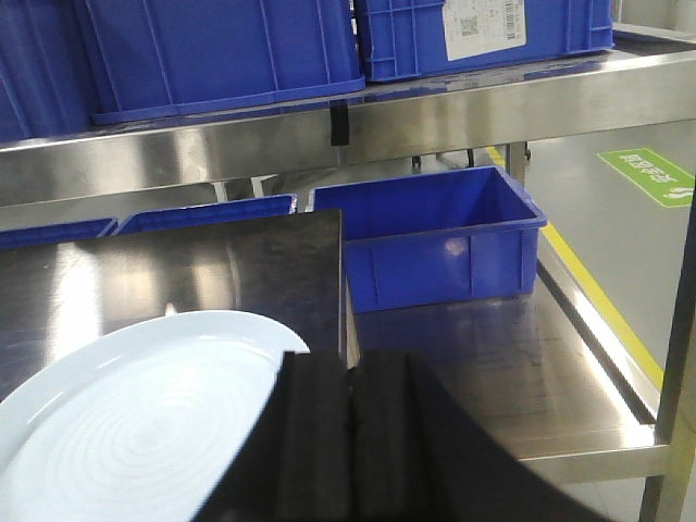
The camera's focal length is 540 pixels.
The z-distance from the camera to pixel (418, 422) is ninety-two millimetres.
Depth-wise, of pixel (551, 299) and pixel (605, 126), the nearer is pixel (605, 126).
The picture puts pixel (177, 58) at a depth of six hundred fifty-two millimetres.
